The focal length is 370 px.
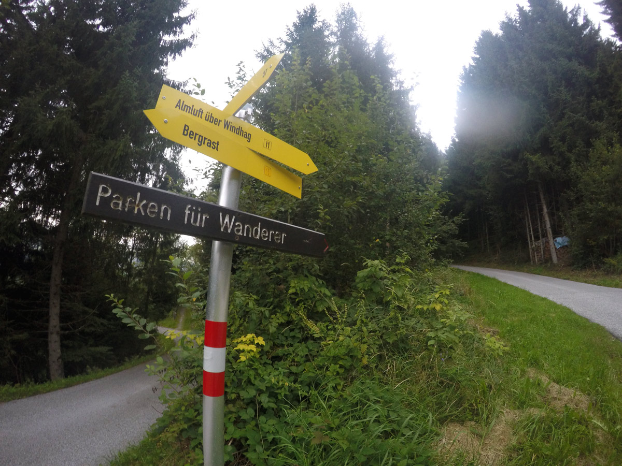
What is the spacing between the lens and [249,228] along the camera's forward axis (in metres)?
1.97

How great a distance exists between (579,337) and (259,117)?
5.57m

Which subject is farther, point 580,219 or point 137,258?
point 580,219

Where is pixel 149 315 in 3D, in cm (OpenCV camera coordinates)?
(-553, 280, 1277)

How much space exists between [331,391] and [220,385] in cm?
126

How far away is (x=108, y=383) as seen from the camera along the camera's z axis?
8.05m

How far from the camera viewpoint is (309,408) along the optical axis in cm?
282

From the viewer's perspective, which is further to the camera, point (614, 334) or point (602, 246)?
point (602, 246)

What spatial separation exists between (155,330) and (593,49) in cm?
2624

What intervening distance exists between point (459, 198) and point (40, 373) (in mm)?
29120

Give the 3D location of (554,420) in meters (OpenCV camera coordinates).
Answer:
(1.78, 1.36, 2.72)

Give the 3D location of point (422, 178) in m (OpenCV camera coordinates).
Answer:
(2.29, -1.11, 7.69)

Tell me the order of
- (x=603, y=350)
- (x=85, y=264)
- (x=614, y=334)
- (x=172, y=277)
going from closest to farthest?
(x=603, y=350) → (x=614, y=334) → (x=85, y=264) → (x=172, y=277)

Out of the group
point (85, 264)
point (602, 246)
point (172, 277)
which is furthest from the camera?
point (602, 246)

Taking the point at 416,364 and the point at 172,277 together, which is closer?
the point at 416,364

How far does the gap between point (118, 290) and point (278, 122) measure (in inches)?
351

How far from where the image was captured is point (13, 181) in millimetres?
9000

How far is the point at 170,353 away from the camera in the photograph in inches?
113

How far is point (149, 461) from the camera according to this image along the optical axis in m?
3.04

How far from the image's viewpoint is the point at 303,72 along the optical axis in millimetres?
4770

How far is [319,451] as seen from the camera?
7.46 feet

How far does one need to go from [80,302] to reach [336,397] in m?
9.95

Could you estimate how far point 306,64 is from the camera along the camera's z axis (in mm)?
4770
